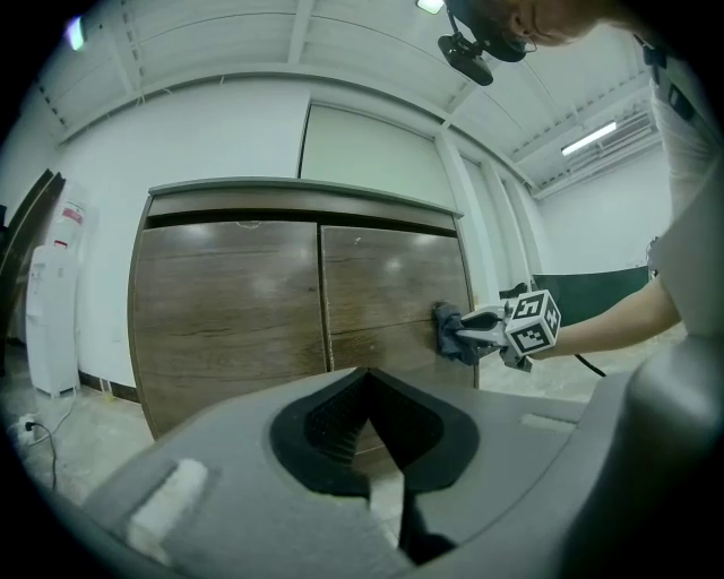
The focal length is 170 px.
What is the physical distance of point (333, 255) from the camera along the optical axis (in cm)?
30.7

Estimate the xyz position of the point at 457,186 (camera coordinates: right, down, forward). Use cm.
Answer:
(98.4, -104.2, 149.9)

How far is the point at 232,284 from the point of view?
0.786 feet

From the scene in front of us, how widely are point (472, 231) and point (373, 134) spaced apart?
1.33 metres

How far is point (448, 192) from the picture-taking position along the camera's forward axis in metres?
1.53

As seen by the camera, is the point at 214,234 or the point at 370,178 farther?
the point at 370,178

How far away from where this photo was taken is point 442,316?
1.148ft

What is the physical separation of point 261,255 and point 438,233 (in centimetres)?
40.5

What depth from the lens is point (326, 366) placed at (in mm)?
271

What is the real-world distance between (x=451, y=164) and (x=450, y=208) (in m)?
1.72

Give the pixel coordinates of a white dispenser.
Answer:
(50, 317)

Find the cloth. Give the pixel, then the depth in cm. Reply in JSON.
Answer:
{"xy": [453, 334], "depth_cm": 33.8}

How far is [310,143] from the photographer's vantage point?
107.7cm

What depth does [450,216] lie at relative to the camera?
1.438 ft

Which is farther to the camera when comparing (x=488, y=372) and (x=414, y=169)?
(x=414, y=169)

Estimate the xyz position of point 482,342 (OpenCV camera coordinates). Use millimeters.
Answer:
(231, 109, 283)

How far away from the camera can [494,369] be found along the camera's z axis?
936 mm

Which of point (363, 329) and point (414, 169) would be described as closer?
point (363, 329)
